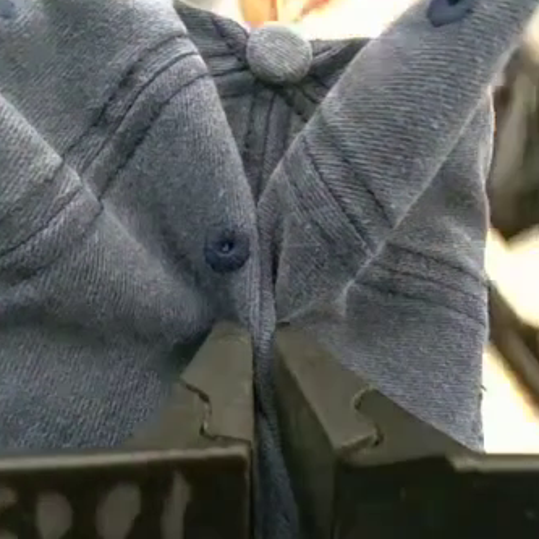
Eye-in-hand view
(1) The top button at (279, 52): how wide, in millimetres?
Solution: Approx. 16 mm
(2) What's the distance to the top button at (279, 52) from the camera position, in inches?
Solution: Approx. 5.1 in
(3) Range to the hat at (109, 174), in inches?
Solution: Approx. 4.5 in
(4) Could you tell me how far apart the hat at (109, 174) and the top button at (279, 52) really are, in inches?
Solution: Approx. 2.1 in
